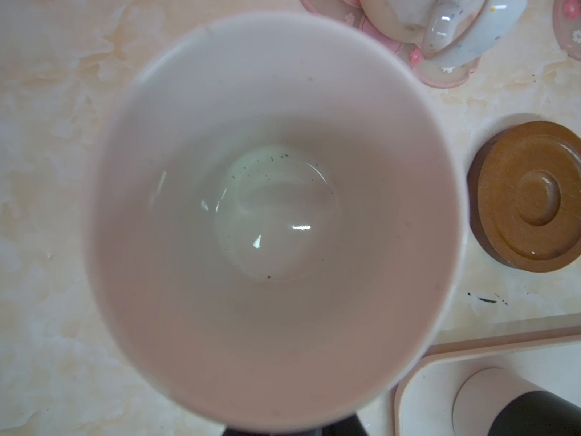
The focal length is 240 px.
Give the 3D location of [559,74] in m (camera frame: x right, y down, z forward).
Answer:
(0.222, -0.110, 0.195)

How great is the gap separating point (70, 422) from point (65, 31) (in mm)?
245

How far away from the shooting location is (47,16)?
161 mm

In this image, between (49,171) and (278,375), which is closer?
(278,375)

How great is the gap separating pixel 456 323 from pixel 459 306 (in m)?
0.01

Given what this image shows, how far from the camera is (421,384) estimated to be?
18.8 centimetres

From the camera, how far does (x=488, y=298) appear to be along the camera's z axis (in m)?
0.19

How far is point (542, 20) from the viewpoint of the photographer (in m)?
0.19

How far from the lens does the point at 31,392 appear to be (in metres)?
0.17

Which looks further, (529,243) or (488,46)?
(529,243)

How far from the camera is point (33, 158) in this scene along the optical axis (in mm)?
162

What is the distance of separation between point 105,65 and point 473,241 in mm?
295

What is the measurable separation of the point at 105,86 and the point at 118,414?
8.24 inches

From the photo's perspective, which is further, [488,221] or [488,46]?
[488,221]

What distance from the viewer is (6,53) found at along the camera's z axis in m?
0.16

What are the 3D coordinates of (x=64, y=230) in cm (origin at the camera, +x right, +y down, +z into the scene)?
(-15.0, 0.8, 16.5)

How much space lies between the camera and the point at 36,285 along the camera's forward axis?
164 millimetres
